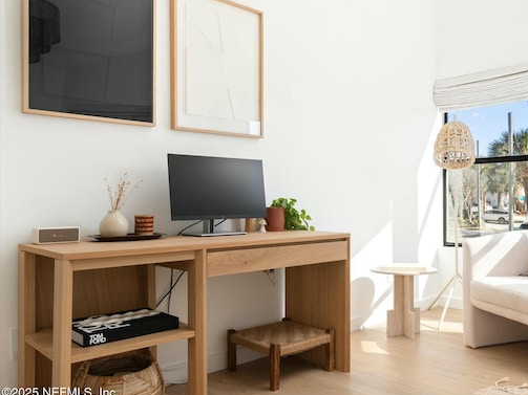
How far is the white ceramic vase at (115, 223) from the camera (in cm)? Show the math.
Endpoints: (99, 226), (129, 226)
Physical size ≈ 13.0 cm
Size in pixels = 129 - 99 = 30 px
Focal length ≈ 510 px
Depth = focal length · physical size / size in pixels = 510 · 13.0 / 30 = 221.0 cm
